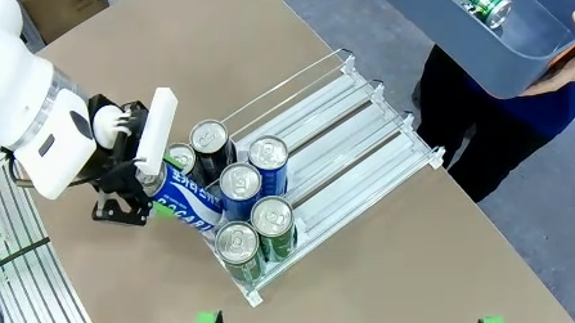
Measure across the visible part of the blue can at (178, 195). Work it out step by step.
Actual span ≈ 4.4 cm
Edges: (169, 209), (189, 179)
Apparent span = √((189 - 169)² + (209 - 179)²) = 36 px
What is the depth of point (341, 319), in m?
0.645
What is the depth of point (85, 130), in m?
0.342
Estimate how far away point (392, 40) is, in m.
1.964
